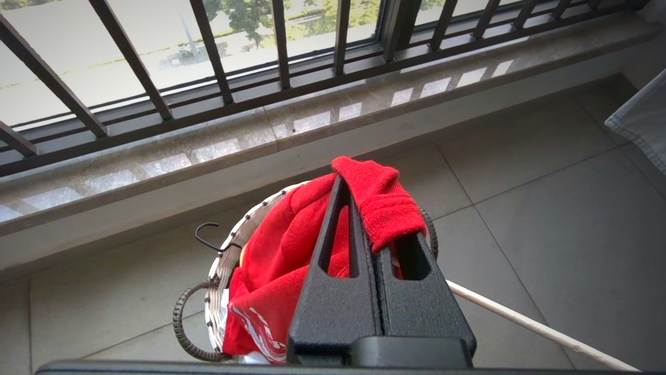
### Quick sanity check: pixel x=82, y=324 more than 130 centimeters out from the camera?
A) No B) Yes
A) No

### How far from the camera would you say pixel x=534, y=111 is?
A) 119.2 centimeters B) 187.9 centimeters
A) 119.2 centimeters

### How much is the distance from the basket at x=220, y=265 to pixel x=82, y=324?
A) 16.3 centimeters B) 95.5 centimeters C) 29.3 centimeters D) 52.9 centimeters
D) 52.9 centimeters

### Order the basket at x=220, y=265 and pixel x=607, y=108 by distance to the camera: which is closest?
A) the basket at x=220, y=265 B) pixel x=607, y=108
A) the basket at x=220, y=265

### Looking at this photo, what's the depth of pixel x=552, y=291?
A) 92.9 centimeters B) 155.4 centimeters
A) 92.9 centimeters

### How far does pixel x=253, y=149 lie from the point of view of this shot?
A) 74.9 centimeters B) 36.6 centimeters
A) 74.9 centimeters

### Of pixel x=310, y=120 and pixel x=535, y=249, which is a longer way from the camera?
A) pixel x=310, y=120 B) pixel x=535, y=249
B) pixel x=535, y=249

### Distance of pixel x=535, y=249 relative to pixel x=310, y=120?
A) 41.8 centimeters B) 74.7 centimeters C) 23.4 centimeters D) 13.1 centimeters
B) 74.7 centimeters

